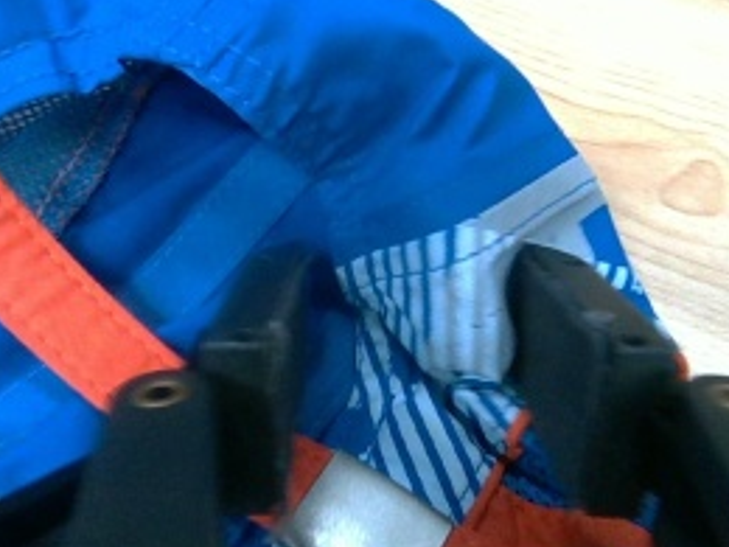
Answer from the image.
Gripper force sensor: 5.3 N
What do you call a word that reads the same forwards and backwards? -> A palindrome.
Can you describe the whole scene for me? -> Crumpled blue fabric fills most of the view, with an orange-red band on the left and a blue and white striped area near the middle. Dark, blurry gripper fingers reach in from the bottom, and a pale wood-grain surface shows at the upper right.
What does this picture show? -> A close view of bright blue fabric with orange-red and striped parts, between dark gripper fingers over a wood-grain surface.
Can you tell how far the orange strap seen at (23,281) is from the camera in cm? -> Its depth is about 8.0 centimeters.
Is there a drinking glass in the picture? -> No, there isn't.
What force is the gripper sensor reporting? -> The gripper force sensor reads 5.3 N.
